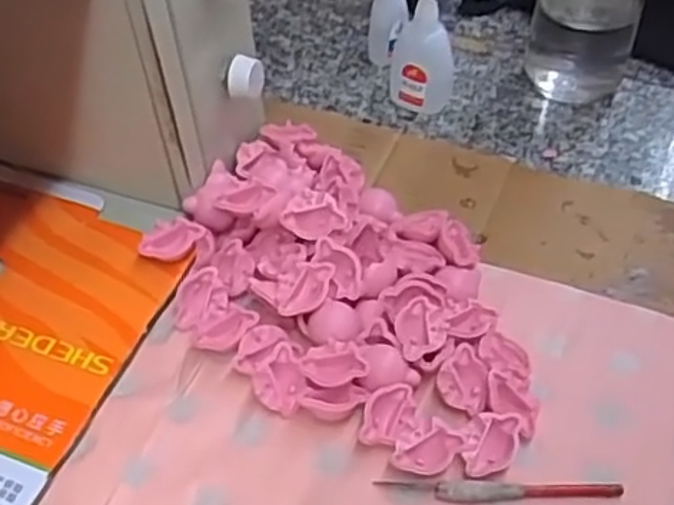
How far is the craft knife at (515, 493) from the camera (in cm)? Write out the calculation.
Edge pixels: (377, 487), (623, 494)
True span across the view ≈ 12.3 cm
Apparent span = √((623 - 377)² + (494 - 487)²) = 246 px
Focal length ≈ 830 px
Distance = focal length × true span / apparent span = 830 × 12.3 / 246 = 41.5 cm
